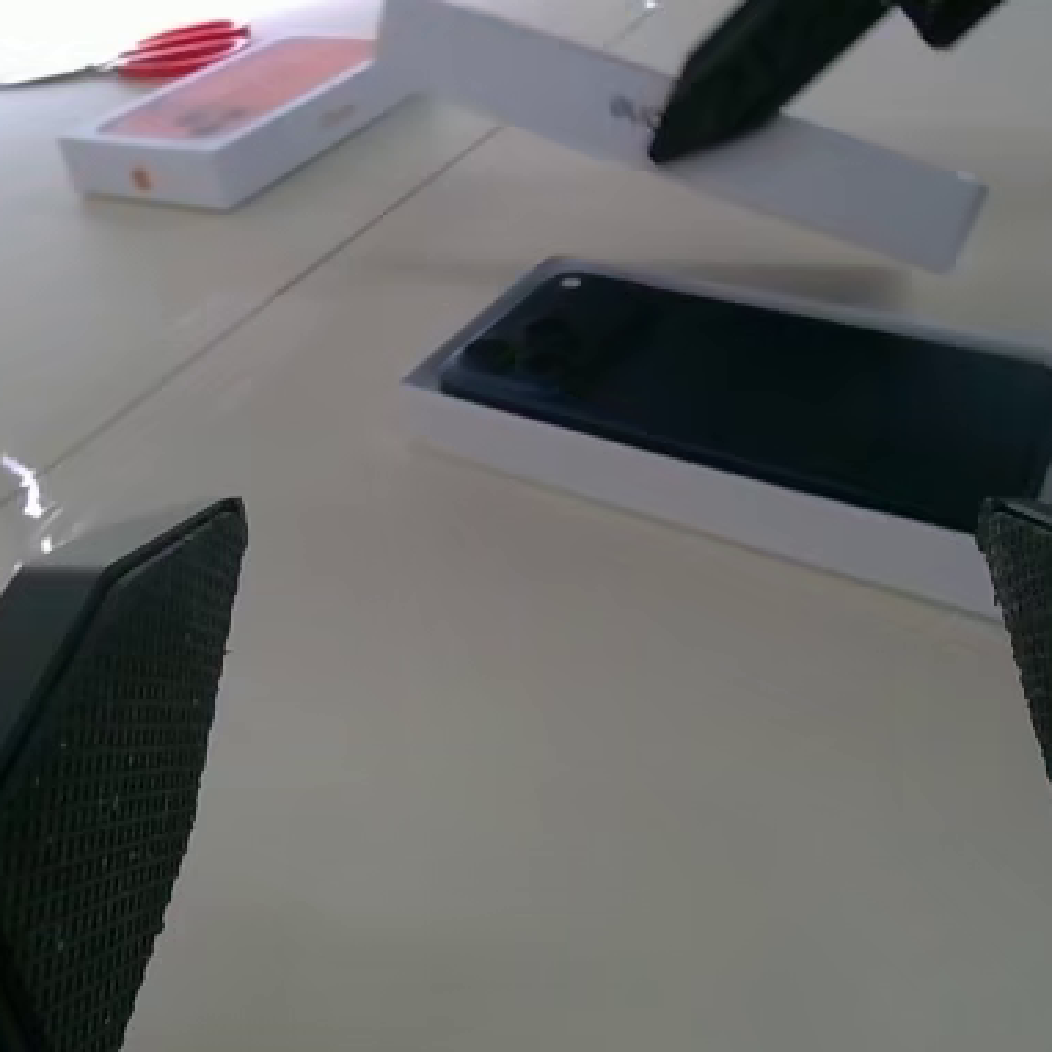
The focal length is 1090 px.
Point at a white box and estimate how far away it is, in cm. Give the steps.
Location: (590, 103)
Edge pixels: (381, 29), (970, 230)
Apparent span = √((970 - 381)² + (230 - 29)²) = 622 px
True span ≈ 18.3 cm
Distance from the camera = focal length × true span / apparent span = 1090 × 18.3 / 622 = 32.1 cm
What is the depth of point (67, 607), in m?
0.072
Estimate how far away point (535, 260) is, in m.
0.405
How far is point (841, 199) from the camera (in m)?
0.312
